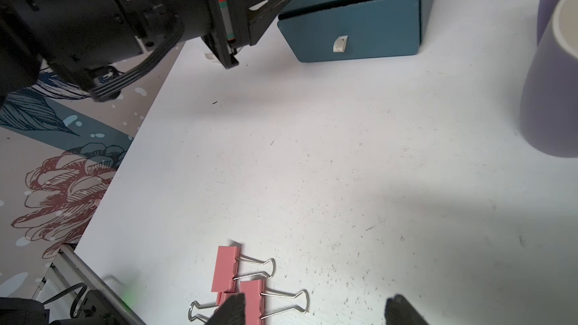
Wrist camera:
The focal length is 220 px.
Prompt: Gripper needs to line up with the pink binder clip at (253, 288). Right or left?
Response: left

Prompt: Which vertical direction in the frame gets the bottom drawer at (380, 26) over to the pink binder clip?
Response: down

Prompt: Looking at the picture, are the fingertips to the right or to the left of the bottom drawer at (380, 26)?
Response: left

